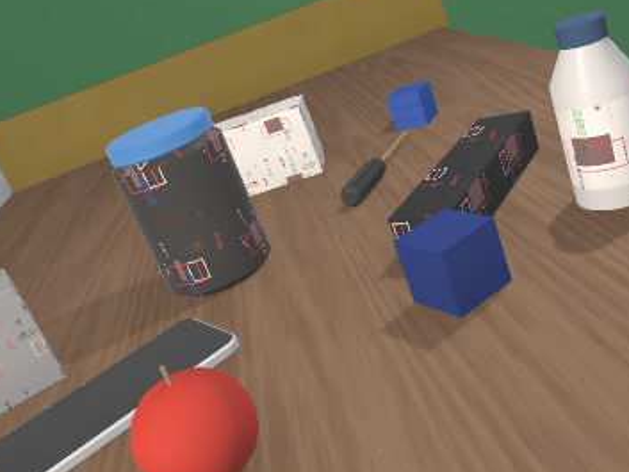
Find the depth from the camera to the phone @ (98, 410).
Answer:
45.1 cm
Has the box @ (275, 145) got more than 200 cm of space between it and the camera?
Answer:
no
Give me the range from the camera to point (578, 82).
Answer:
43.2 cm
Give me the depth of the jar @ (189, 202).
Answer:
53.7 cm
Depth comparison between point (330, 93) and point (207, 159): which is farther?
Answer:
point (330, 93)
